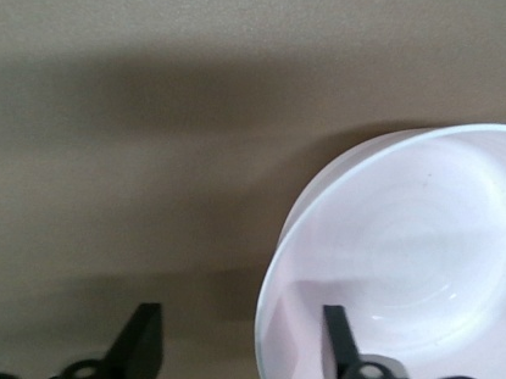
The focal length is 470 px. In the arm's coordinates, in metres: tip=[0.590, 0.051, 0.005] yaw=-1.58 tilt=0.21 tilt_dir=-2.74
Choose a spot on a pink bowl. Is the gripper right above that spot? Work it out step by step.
Pink bowl: pixel (476, 256)
Where the gripper would land: (240, 308)
Error right in the picture: about 0.087 m
Error up in the picture: about 0.018 m
Picture right, in the arm's axes = (cos(yaw), sin(yaw)) = (cos(-1.58), sin(-1.58)) = (-0.009, -1.000)
Picture up, in the arm's axes = (-sin(yaw), cos(yaw)) = (1.000, -0.009)
Move = error right * picture right + error up * picture up = 0.087 * (-0.009, -1.000) + 0.018 * (1.000, -0.009) = (0.017, -0.087) m
Target = tip + move = (0.590, 0.051) + (0.017, -0.087) = (0.607, -0.036) m
Distance to move = sqrt(0.017^2 + (-0.087)^2) = 0.089 m
Lined up (within 0.02 m)? 0.089 >= 0.02, so no
